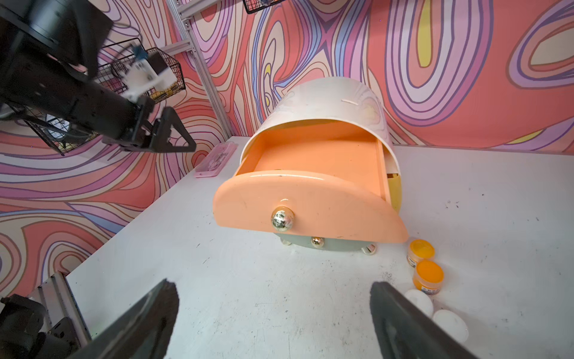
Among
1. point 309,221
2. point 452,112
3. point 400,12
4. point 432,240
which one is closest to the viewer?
point 309,221

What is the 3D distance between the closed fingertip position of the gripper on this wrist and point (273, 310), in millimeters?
284

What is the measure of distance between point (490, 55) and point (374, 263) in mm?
460

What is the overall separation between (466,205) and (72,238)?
38.71 inches

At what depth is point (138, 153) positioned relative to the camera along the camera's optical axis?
0.687 meters

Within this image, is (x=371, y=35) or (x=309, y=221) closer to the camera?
(x=309, y=221)

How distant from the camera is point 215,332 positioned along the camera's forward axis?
335 mm

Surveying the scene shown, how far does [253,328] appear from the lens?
12.75 inches

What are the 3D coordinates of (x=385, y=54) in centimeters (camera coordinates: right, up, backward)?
(27.2, 29.1, -50.2)

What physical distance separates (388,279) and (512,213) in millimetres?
246

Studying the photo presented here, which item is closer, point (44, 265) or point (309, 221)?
point (309, 221)

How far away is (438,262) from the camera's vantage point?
0.320 metres

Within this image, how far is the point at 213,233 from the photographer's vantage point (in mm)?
509

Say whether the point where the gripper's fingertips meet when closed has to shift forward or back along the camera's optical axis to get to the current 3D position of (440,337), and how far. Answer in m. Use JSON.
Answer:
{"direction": "back", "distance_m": 0.030}

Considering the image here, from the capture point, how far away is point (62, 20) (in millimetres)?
202

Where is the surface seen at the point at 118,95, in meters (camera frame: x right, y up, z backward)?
(-0.219, 0.108, -0.279)

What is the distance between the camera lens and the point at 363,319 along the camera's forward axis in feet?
0.960

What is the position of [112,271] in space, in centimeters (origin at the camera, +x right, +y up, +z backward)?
(-41.5, -21.8, -50.7)

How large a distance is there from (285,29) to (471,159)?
57.8cm

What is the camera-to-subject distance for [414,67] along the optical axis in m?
0.485

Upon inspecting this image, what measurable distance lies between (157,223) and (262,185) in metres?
0.552

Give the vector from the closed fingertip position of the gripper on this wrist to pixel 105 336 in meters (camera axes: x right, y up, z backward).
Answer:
(-0.051, 0.007, 0.036)

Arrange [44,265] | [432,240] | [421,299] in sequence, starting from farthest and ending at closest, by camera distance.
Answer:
1. [44,265]
2. [432,240]
3. [421,299]

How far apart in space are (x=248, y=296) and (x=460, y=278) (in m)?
0.335

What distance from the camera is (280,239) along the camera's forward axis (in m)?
0.434

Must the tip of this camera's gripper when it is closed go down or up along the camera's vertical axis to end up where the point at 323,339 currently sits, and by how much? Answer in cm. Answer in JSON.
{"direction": "down", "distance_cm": 16.4}

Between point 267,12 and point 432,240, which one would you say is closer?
point 432,240
